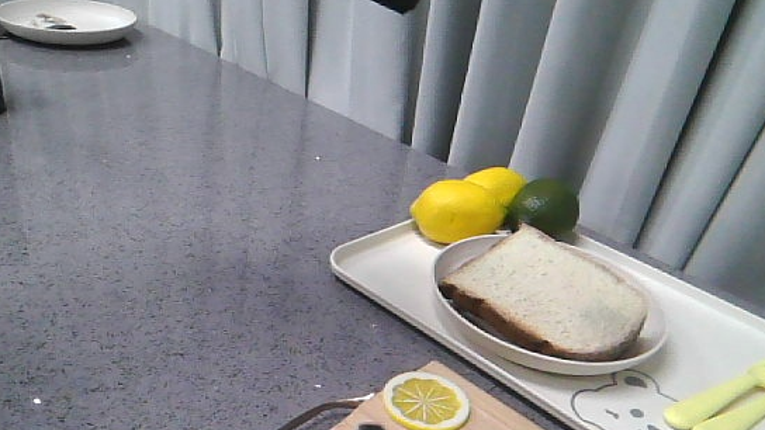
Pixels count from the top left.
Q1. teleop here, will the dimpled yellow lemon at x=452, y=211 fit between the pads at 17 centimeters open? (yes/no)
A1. yes

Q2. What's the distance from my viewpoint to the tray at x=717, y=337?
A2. It's about 60.4 centimeters away.

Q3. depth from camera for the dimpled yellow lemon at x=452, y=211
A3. The camera is 65.8 centimeters from the dimpled yellow lemon at x=452, y=211.

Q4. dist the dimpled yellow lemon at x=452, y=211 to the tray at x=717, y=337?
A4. ~25.5 centimeters

